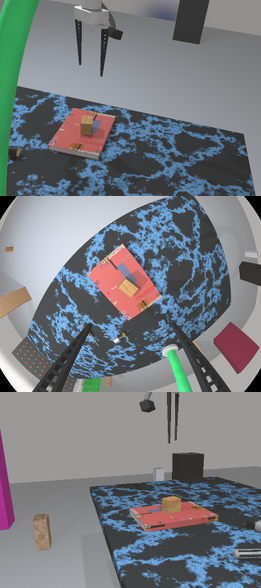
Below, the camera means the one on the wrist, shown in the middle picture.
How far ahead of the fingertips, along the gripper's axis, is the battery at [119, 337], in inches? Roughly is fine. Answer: Estimated 7 in.
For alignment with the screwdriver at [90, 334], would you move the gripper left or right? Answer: Confirmed: left.
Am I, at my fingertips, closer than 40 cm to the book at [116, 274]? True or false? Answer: true
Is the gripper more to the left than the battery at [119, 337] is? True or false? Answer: false
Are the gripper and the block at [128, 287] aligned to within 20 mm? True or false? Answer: true
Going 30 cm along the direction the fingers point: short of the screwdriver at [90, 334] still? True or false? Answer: false
